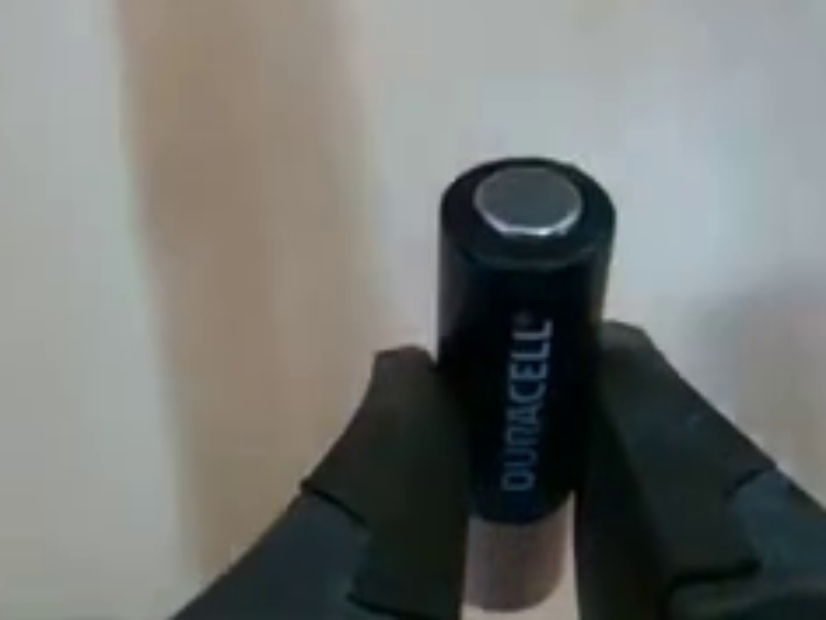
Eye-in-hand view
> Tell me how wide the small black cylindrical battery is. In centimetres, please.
1.3 cm
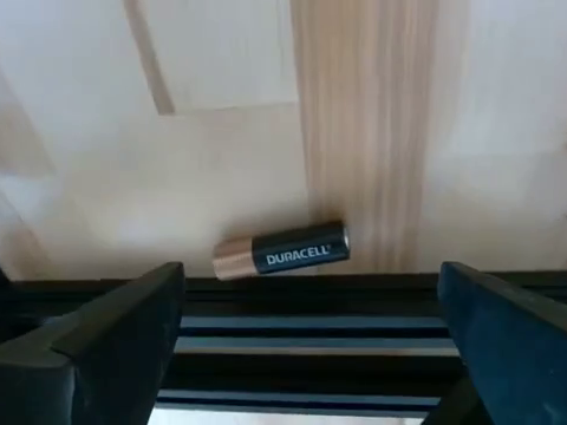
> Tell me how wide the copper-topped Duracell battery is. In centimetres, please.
1.3 cm
